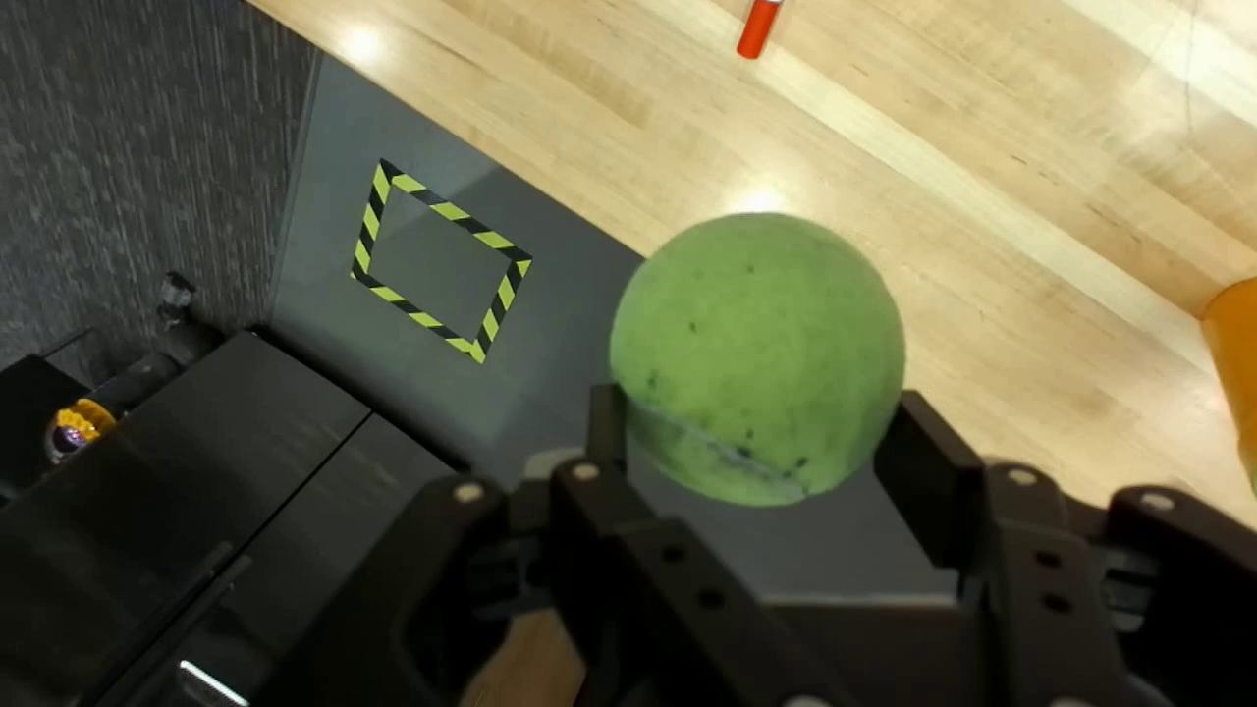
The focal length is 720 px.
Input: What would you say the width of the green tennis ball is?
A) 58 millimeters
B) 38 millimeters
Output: A
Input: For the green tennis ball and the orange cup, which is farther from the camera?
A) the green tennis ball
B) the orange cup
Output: B
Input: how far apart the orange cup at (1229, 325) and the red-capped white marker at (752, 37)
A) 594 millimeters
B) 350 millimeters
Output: B
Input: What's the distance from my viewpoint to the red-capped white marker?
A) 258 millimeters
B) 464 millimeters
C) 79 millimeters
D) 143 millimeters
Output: B
